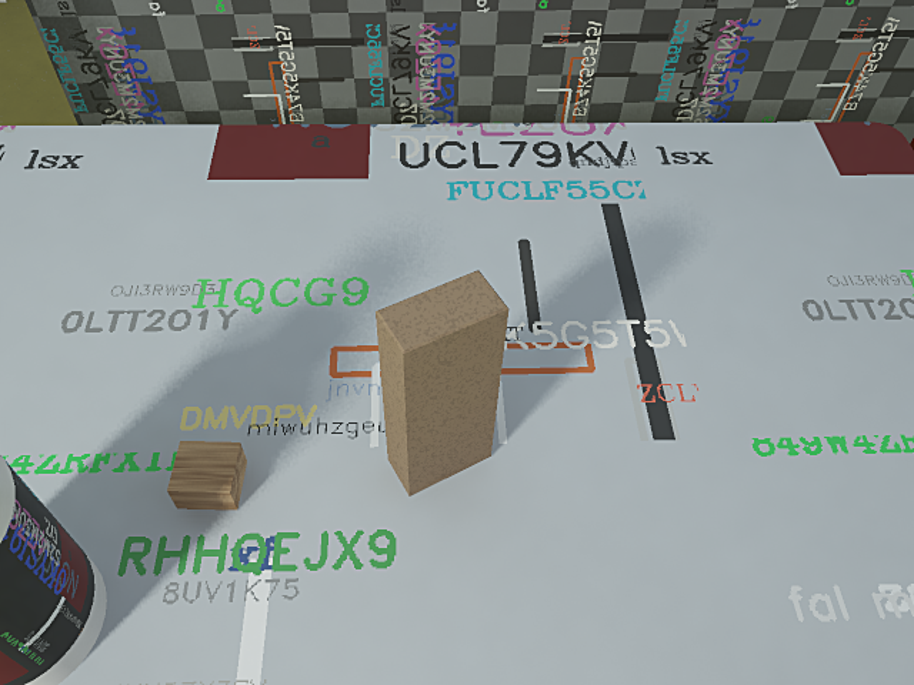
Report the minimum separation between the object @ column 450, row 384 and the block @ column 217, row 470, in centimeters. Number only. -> 6.5
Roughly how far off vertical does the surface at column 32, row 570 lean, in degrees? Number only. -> 0
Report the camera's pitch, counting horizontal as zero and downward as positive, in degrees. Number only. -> 52
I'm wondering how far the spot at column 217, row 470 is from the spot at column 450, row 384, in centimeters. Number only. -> 11.6
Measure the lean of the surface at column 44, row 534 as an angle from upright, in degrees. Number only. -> 0
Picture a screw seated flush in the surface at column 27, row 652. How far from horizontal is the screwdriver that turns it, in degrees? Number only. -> 0
